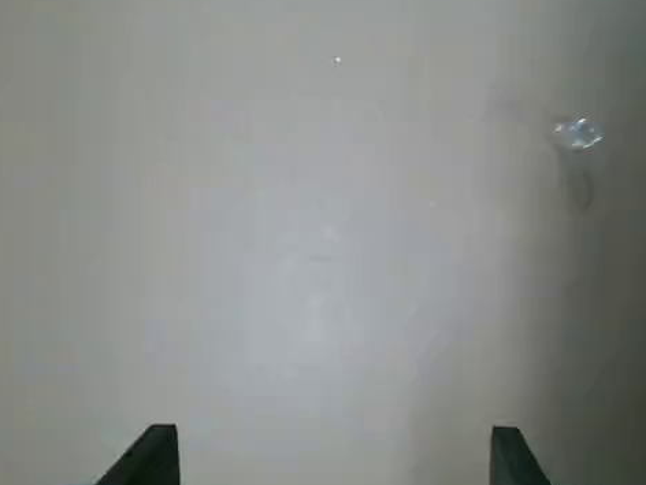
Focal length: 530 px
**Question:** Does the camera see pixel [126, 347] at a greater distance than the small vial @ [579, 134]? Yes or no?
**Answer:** Yes

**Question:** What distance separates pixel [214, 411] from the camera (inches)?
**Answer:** Depth: 25.3 inches.

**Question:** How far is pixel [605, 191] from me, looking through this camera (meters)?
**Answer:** 0.507 meters, roughly.

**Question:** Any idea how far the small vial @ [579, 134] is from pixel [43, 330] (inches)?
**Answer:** 25.8 inches or so.

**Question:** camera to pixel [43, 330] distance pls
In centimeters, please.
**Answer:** Maybe 67.6 centimeters.

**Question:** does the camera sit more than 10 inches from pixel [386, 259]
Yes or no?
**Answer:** Yes

